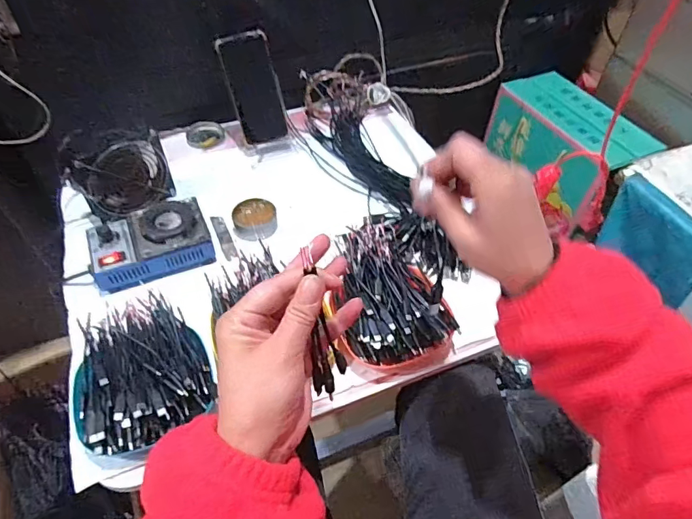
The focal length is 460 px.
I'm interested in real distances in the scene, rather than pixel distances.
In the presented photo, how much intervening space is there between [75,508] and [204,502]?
57.8 centimetres

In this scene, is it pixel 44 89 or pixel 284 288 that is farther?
pixel 44 89

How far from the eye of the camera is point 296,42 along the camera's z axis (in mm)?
828

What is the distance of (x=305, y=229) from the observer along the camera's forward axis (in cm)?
67.5

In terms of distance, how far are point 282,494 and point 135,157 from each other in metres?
0.548

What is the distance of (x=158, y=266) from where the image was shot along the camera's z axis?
1.970 ft

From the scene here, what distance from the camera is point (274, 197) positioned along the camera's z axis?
734 mm

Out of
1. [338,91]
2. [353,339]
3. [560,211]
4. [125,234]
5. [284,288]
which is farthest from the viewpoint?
[560,211]

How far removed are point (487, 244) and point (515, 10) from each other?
847 millimetres

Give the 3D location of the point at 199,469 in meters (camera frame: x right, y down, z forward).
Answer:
(-0.086, 0.124, 0.268)

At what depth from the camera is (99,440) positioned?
432mm

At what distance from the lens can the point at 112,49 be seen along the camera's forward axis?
744 mm

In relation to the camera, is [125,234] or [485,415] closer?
[485,415]

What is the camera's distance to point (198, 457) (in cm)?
27.4

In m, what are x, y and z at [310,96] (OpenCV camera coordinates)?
(-0.066, -0.297, 0.861)

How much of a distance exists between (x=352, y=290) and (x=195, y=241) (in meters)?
0.226

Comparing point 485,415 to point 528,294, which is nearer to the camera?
point 528,294

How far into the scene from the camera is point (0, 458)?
2.624ft

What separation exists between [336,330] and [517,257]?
138mm

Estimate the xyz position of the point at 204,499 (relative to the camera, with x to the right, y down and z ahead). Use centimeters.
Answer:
(-8.1, 13.7, 25.8)

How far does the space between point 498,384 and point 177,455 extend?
0.425 m

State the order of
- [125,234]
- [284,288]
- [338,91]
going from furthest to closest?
[338,91], [125,234], [284,288]

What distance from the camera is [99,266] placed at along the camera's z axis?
57.5 cm
